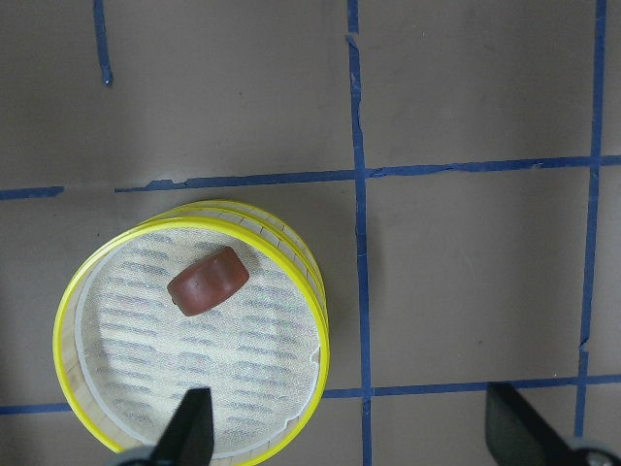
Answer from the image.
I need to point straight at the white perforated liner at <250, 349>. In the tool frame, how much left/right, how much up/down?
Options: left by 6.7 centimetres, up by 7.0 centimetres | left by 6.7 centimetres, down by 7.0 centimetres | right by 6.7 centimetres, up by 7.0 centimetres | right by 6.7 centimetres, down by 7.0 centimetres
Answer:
left by 6.7 centimetres, down by 7.0 centimetres
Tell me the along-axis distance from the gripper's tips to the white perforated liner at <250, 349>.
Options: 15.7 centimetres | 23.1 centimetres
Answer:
23.1 centimetres
